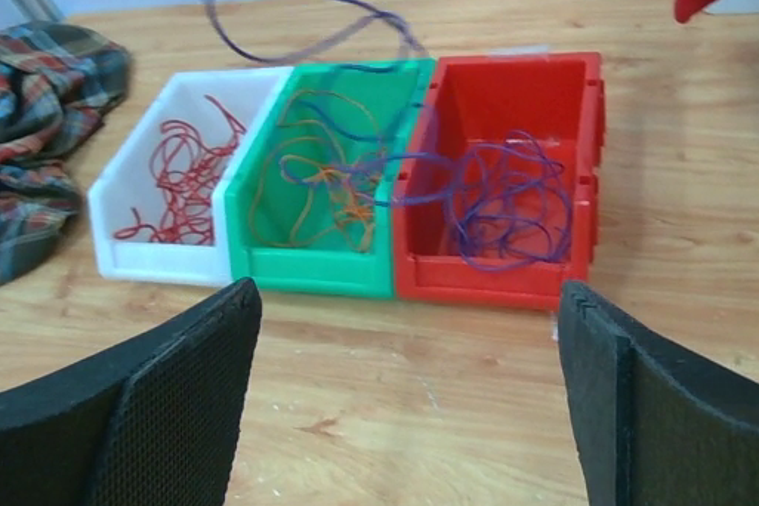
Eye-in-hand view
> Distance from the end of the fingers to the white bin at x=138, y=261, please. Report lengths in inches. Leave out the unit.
15.2
